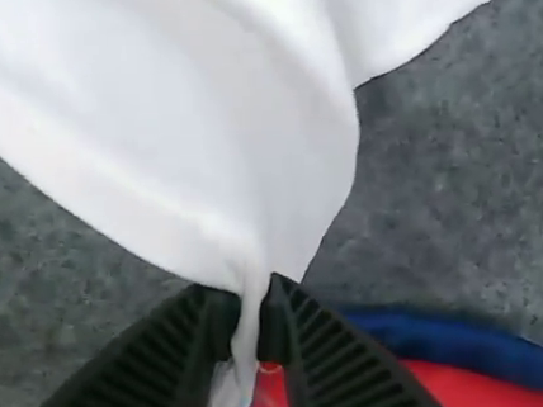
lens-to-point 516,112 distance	24.6 cm.
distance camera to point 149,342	10.5 cm.
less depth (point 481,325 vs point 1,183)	Point 1,183.
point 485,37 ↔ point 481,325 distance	13.9 cm.
